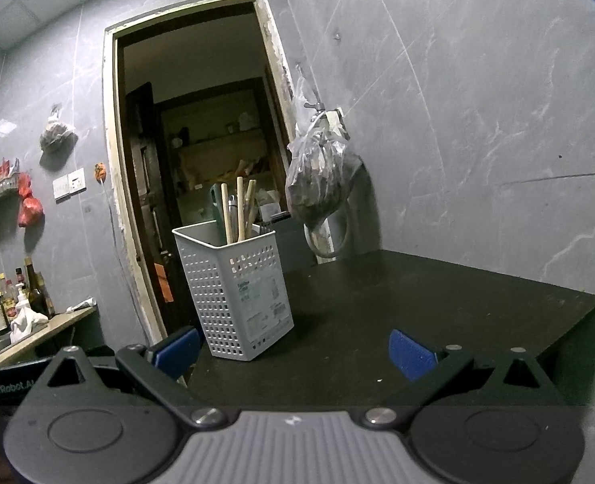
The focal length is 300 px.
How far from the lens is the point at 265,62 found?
44.31 inches

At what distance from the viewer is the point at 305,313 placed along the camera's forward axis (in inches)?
18.49

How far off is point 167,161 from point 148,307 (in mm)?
1326

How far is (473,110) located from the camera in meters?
0.374

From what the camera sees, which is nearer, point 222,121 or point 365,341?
point 365,341

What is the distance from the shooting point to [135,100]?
1.635 meters

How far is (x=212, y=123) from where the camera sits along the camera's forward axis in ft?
7.243

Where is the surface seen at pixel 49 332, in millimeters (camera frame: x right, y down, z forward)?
(-774, 268, 655)

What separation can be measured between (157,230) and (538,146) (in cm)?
187.1

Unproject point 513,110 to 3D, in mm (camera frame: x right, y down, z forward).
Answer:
(291, -183, 296)

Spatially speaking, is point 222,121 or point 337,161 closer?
point 337,161

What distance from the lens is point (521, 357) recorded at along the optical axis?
6.6 centimetres

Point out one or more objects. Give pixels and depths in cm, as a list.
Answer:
- grey perforated basket [236, 296]: 33.0 cm
- black table [431, 300]: 38.9 cm
- plastic bag [318, 179]: 78.1 cm

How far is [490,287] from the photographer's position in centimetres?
36.6

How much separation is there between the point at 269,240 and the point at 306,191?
0.424m

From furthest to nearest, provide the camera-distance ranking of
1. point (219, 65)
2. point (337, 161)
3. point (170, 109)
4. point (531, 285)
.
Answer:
point (170, 109), point (219, 65), point (337, 161), point (531, 285)

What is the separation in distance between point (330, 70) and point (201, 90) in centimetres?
163.1

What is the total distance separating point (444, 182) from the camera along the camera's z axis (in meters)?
0.510
